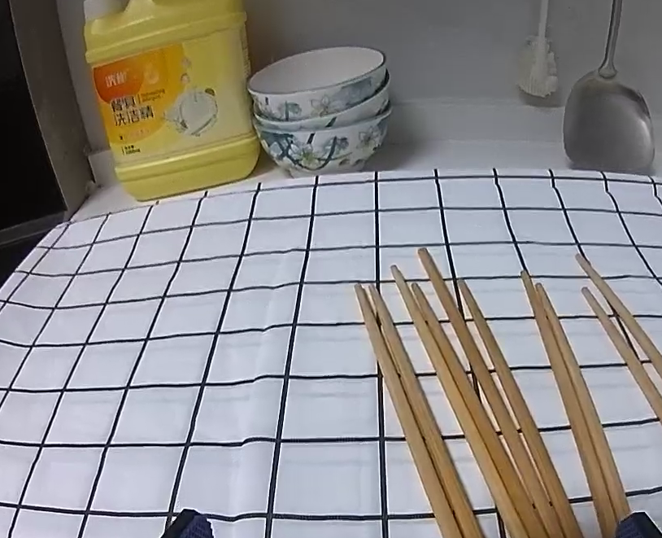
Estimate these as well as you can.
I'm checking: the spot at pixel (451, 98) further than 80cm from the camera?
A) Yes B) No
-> B
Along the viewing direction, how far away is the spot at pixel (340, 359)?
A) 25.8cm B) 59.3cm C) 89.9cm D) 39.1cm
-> A
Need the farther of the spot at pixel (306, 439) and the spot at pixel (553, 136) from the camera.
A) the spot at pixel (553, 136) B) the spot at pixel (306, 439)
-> A
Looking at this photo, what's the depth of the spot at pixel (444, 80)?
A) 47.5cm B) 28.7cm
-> A
